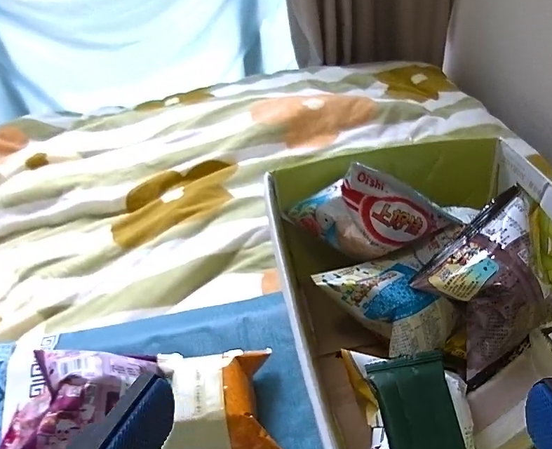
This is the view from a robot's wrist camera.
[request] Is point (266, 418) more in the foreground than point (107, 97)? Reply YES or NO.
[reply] YES
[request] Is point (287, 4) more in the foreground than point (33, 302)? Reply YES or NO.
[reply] NO
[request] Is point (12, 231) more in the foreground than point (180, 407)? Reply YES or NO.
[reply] NO
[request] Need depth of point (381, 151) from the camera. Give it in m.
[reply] 0.395 metres
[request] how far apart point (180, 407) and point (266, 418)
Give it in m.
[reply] 0.081 metres
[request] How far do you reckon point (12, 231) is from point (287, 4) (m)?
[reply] 0.965 metres
